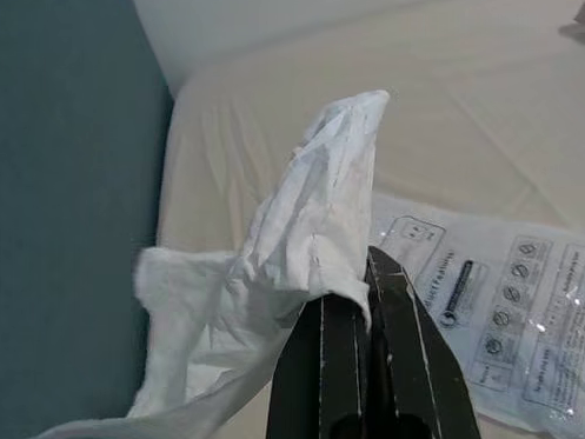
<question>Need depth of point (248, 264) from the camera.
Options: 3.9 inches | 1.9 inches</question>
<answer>3.9 inches</answer>
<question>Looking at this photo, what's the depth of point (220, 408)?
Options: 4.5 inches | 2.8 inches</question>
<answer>4.5 inches</answer>
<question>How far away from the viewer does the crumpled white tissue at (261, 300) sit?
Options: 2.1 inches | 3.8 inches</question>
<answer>3.8 inches</answer>
